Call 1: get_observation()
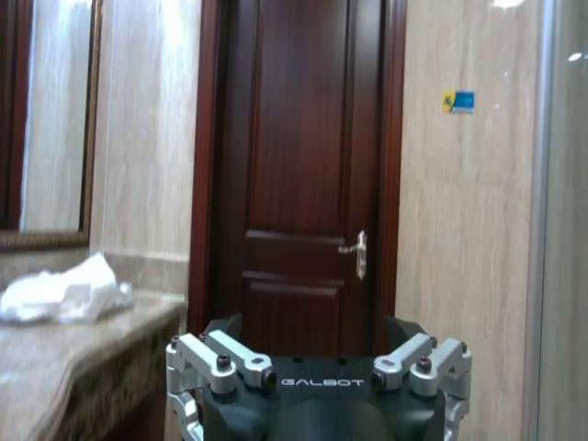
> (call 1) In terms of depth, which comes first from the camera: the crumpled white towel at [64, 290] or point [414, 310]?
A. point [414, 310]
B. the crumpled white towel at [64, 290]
B.
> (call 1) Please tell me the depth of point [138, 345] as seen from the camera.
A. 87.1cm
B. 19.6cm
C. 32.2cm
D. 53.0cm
A.
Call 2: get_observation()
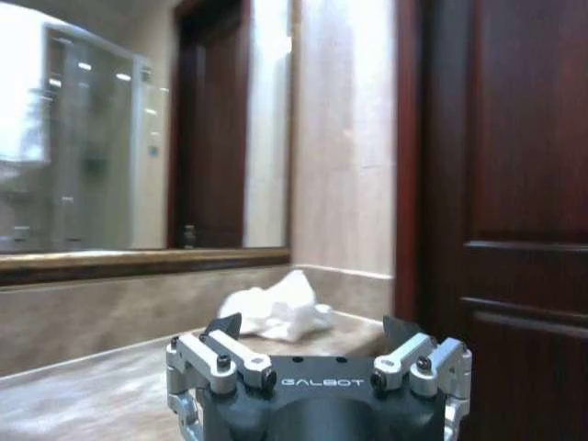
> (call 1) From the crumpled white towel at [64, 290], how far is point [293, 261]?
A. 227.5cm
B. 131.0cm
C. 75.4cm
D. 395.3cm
C.
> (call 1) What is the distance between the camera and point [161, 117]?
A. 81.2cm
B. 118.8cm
B.
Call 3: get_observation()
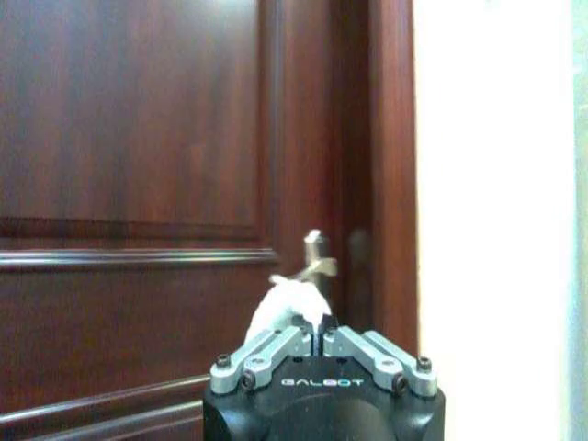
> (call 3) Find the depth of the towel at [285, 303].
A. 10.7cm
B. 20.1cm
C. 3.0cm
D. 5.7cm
B.
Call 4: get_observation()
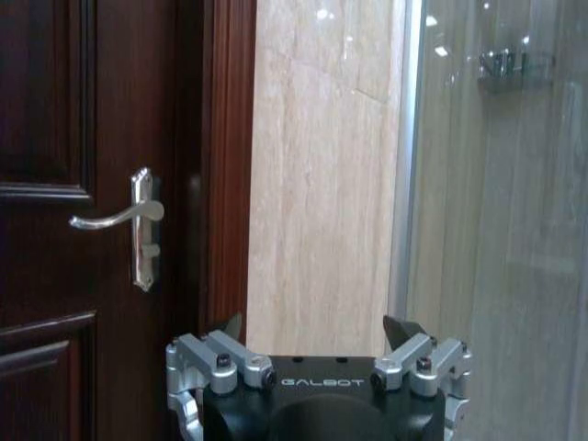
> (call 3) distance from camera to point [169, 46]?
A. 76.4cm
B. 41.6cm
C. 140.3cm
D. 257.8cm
B.
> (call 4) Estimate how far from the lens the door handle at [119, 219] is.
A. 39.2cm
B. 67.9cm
A.
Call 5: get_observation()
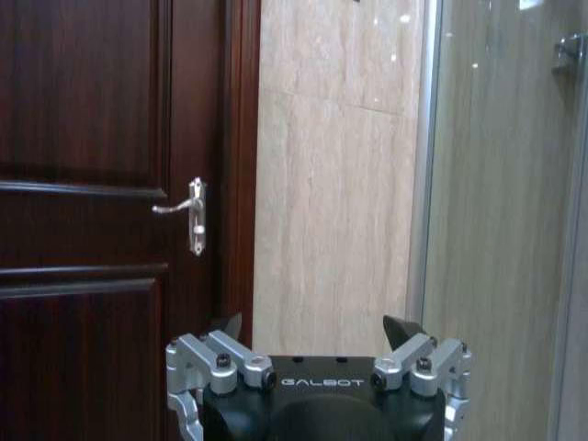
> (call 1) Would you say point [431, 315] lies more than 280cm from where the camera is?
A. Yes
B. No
B.
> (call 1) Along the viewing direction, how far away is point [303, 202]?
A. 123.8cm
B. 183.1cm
A.
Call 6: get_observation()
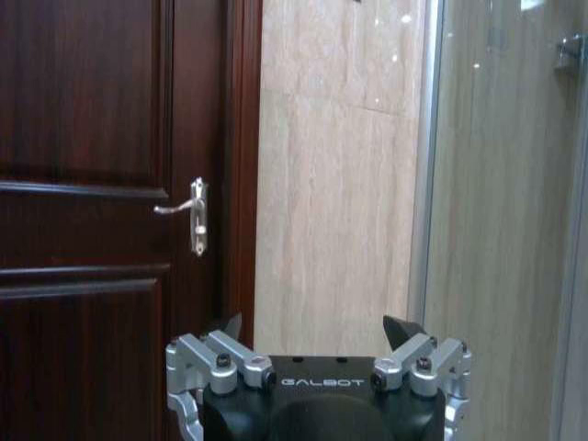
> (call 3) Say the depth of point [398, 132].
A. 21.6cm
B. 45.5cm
B.
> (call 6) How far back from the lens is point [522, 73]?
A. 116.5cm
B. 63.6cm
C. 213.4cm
B.
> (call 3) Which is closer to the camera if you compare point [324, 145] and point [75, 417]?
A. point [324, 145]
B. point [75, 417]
B.
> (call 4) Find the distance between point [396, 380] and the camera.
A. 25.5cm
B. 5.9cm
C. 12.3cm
C.
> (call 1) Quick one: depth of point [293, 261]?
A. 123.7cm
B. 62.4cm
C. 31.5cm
A.
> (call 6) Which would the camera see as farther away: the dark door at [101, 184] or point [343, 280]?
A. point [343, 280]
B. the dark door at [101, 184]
A.
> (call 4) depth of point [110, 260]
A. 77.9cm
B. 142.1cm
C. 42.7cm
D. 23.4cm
C.
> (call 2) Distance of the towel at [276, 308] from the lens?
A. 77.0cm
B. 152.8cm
A.
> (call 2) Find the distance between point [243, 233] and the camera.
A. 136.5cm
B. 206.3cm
A.
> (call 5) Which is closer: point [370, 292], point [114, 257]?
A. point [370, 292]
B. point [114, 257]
B.
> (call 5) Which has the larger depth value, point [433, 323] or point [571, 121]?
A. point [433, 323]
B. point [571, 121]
A.
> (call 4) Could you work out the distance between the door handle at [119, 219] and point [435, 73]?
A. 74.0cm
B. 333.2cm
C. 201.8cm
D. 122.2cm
A.
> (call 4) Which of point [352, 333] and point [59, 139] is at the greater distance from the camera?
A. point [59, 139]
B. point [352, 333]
B.
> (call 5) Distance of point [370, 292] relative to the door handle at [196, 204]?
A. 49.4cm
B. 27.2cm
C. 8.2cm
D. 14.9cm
A.
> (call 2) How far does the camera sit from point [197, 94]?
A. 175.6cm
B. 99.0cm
A.
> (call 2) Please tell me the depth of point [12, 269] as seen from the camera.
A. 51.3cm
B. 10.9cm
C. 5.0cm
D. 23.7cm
A.
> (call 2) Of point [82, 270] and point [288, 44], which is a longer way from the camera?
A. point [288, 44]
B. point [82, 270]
A.
